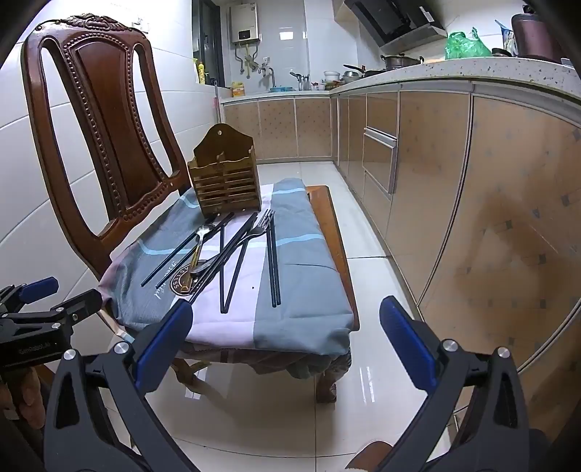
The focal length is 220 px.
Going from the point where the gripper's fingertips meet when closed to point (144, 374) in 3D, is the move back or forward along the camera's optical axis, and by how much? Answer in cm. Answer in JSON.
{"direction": "back", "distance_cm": 7.5}

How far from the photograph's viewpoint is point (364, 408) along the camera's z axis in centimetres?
44.6

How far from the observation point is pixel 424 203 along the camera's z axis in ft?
1.976

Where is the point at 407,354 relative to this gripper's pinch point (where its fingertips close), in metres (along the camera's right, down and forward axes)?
(0.049, 0.014, -0.055)

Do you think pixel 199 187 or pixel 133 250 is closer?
pixel 133 250

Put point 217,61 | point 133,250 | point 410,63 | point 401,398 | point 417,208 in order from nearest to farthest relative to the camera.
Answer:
point 133,250
point 401,398
point 417,208
point 410,63
point 217,61

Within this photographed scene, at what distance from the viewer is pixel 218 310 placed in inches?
10.40

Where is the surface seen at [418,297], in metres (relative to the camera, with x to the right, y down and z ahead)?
(0.447, 0.211, 0.647)

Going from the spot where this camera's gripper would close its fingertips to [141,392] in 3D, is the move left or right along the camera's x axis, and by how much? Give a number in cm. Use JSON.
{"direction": "left", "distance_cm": 4.9}

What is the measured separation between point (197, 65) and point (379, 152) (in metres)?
1.650

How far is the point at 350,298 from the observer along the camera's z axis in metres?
0.276

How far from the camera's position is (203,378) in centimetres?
55.8

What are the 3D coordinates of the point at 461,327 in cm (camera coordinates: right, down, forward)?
(43.2, 22.9, 39.3)

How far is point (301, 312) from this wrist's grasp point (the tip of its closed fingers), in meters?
0.134

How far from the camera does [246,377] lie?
56.9 cm

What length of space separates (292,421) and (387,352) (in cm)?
36.1

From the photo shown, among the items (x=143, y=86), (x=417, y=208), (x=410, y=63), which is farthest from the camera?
(x=410, y=63)

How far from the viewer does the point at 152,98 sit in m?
0.437

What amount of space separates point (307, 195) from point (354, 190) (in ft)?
3.552

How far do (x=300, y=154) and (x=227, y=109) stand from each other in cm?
95.6

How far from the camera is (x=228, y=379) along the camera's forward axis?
1.836ft

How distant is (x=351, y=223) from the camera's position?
1249 mm

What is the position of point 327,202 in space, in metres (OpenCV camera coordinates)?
(0.093, -0.077, 0.514)

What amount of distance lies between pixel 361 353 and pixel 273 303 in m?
0.503

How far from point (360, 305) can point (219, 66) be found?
9.456 ft

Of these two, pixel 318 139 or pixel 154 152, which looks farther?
pixel 318 139

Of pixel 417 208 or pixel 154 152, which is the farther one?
pixel 154 152
